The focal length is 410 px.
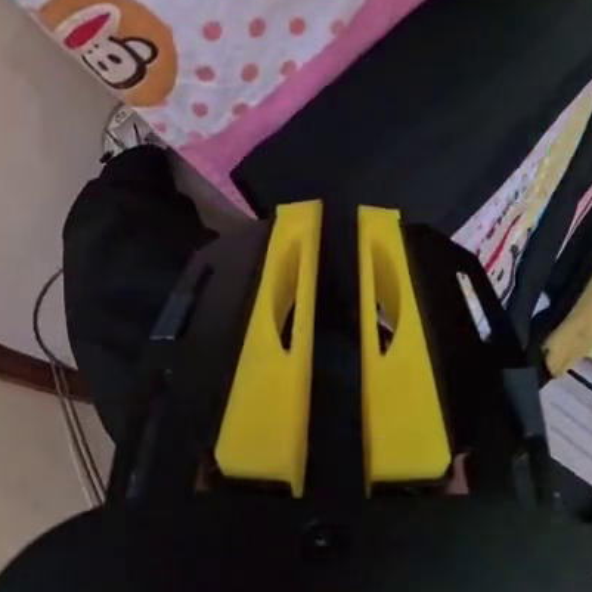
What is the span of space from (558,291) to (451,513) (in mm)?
790

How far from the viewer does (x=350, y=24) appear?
171 millimetres

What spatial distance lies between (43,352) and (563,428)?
273.5 cm

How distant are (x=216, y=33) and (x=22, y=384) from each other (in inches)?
36.61

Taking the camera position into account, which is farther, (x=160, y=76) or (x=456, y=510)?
(x=160, y=76)

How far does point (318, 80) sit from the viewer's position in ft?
0.607

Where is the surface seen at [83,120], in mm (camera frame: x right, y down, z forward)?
(-368, -278, 614)

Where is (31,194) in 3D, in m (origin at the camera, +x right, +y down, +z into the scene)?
(-0.476, -0.159, 0.649)

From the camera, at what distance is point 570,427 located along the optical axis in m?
2.234

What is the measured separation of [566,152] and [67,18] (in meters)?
0.539

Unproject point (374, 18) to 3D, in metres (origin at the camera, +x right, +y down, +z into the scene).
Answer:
(0.037, -0.139, 0.176)

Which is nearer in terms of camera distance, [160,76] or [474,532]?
[474,532]

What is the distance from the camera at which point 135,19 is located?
0.439 feet

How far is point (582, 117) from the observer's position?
414mm

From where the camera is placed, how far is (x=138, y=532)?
0.055 metres

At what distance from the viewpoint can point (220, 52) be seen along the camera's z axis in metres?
0.156

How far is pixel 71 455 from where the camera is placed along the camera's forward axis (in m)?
0.804

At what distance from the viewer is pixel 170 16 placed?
0.448 feet

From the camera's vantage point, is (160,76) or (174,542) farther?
(160,76)

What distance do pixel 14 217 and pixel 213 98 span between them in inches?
26.72
